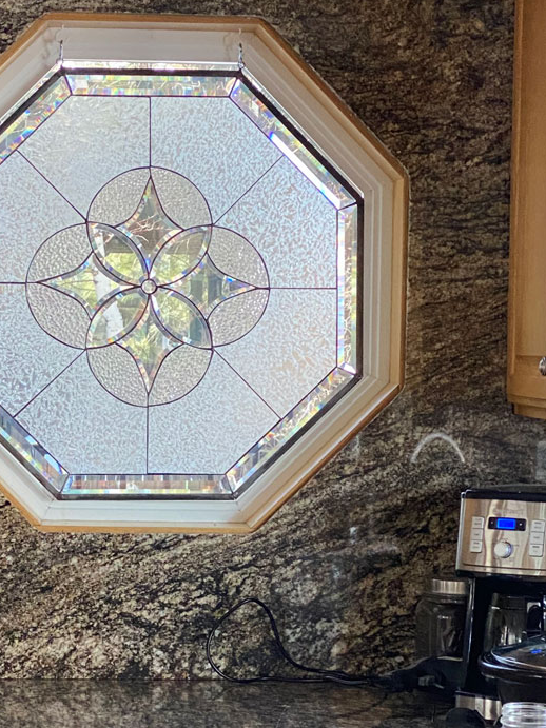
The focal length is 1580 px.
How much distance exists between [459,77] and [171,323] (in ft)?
2.38

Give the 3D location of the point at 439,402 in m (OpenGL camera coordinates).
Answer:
(0.32, -0.08, -3.09)

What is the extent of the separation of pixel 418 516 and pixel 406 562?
0.30 feet

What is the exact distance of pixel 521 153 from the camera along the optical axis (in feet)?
9.90

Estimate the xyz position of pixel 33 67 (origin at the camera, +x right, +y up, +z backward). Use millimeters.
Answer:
(-454, 559, -3042)

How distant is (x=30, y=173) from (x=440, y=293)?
82cm

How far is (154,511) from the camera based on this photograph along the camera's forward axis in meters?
3.09

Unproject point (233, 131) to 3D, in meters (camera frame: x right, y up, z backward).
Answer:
(-0.08, 0.45, -3.11)

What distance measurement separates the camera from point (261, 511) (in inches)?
121

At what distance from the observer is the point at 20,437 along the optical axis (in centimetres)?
307

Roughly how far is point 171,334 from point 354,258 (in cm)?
39

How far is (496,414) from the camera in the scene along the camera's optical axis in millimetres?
3102

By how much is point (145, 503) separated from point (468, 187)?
875mm

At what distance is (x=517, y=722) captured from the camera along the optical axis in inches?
81.9

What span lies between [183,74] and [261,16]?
7.2 inches

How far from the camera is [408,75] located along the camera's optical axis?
310 centimetres

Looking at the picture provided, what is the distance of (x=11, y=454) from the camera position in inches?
120

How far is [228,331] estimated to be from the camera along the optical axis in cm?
312
